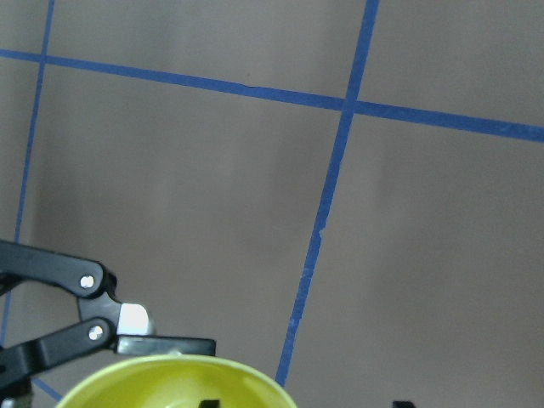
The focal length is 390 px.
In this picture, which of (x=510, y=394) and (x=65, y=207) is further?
(x=65, y=207)

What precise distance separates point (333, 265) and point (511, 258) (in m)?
0.124

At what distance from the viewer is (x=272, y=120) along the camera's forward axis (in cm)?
33.8

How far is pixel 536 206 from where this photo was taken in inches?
9.98

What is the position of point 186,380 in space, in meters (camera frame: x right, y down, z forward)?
(-0.035, 0.073, 0.161)

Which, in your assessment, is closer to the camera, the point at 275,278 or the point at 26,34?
the point at 275,278

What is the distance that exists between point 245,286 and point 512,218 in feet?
0.713

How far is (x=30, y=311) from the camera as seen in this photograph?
1.648 feet

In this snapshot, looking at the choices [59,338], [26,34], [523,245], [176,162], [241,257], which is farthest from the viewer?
[26,34]

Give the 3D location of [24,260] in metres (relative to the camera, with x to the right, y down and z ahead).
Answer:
(-0.102, 0.024, 0.160)

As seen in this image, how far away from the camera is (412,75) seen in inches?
11.26

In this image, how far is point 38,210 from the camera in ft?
1.603

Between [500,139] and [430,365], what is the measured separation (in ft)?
0.548

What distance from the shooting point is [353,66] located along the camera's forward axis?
0.305 m

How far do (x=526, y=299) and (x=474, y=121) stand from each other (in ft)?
0.406

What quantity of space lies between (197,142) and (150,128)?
0.062m

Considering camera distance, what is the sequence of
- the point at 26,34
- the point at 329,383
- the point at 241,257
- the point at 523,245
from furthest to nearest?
the point at 26,34 > the point at 241,257 > the point at 329,383 > the point at 523,245

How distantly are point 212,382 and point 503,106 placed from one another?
0.247 meters

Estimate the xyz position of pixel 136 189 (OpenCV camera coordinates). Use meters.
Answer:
(-0.143, -0.014, 0.412)

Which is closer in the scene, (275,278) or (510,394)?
(510,394)

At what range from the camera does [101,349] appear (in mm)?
158

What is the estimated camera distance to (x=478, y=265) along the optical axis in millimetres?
269

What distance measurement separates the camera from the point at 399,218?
0.293 m
